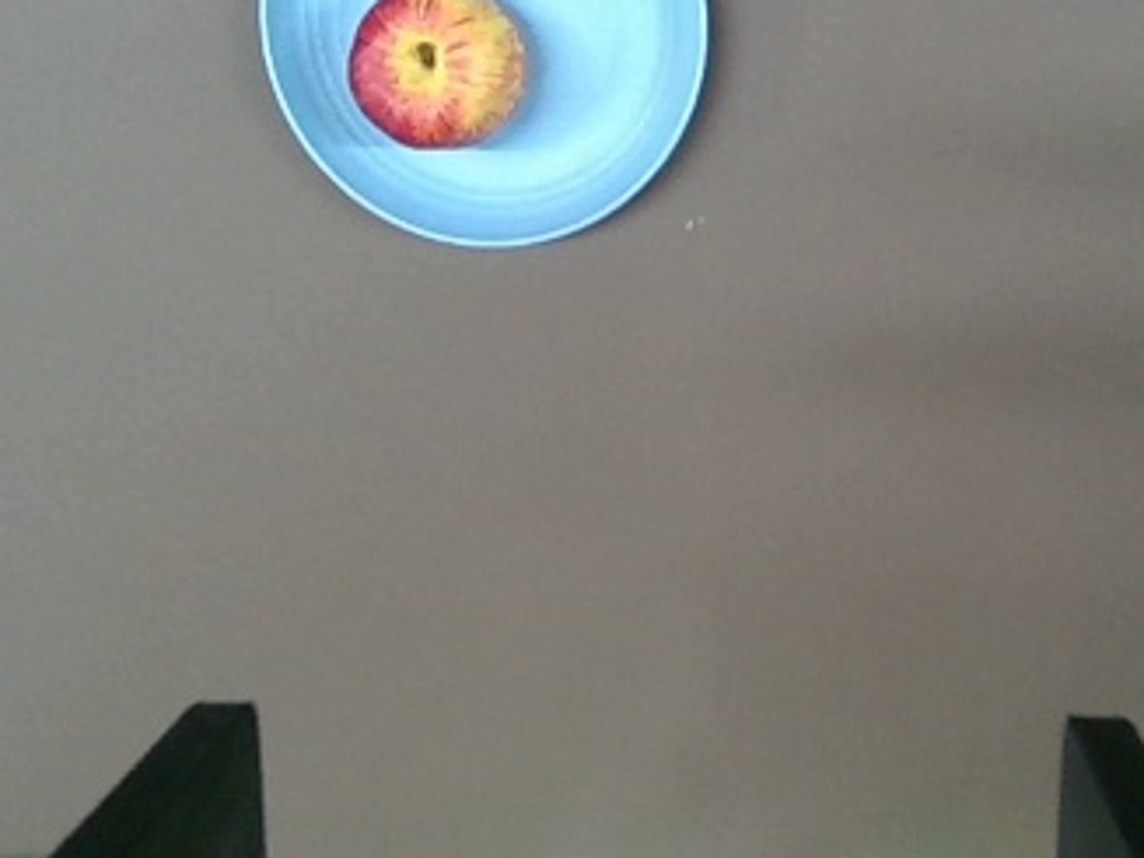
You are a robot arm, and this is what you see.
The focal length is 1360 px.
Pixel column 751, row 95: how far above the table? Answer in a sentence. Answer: Its height is 0.0 inches.
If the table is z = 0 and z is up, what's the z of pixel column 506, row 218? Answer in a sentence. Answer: It's 0.6 inches up.
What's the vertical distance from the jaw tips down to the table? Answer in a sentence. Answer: The tips are 19.1 inches up.
